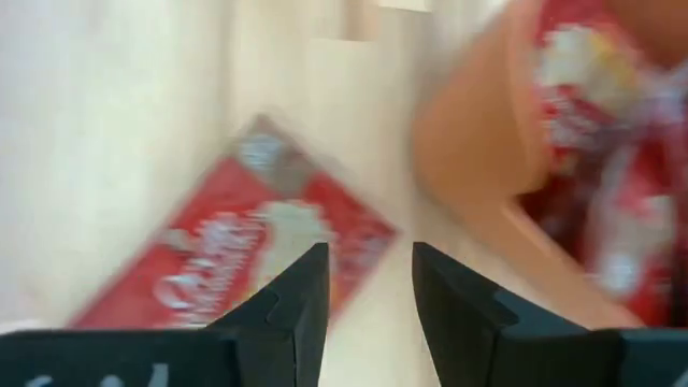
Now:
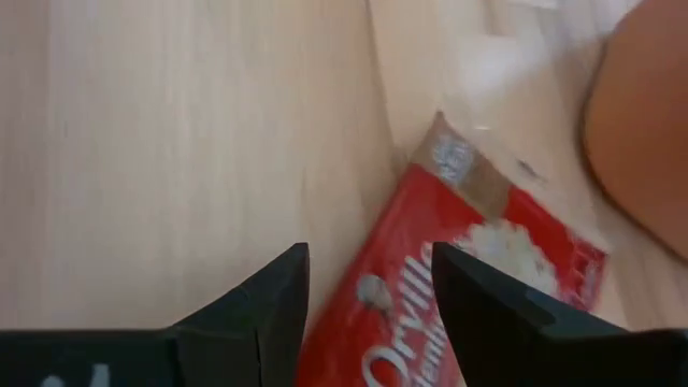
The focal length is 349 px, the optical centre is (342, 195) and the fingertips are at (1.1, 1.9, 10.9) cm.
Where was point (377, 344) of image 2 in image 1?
[172, 273]
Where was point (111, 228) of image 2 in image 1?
out of view
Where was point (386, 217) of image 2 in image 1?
[197, 192]
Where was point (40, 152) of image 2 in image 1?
out of view
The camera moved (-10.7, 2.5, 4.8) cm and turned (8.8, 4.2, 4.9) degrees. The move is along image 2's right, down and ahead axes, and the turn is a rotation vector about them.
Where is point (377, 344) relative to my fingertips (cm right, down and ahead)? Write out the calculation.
Match in image 1: (172, 273)
Lens distortion: small
Without the rotation = (172, 273) rotated by (-8.8, -4.2, -4.9) degrees = (139, 353)
Parallax in x = 139 - 377 = -238 px
Pixels from centre = 139 - 342 = -203 px
Depth = (focal length * move right - pixels from centre * move ahead) / parallax = (349 * (-10.7) - (-203) * 4.8) / (-238) = (-3734.3 - (-974.4)) / (-238) = -2759.9 / (-238) = 11.6 cm
Right of the camera = (x - centre x) * depth / focal length = (377 - 342) * 11.6 / 349 = 1.2 cm
Down from the camera = (y - centre y) * depth / focal length = (344 - 195) * 11.6 / 349 = 5.0 cm
From the fingertips = (right, down, depth) - fingertips = (1.2, 5.0, 11.6) - (1.1, 1.9, 10.9) = (0.1, 3.1, 0.7) cm
Between the fingers? no
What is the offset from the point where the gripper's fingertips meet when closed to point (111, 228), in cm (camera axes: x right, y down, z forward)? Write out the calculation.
Match in image 1: out of view, so can't triangulate
Estimated depth ~ 10.1 cm
Right of the camera = (x - centre x) * depth / focal length = (111 - 342) * 10.1 / 349 = -6.7 cm
Down from the camera = (y - centre y) * depth / focal length = (228 - 195) * 10.1 / 349 = 1.0 cm
From the fingertips = (right, down, depth) - fingertips = (-6.7, 1.0, 10.1) - (1.1, 1.9, 10.9) = (-7.8, -0.9, -0.8) cm
Between the fingers? no
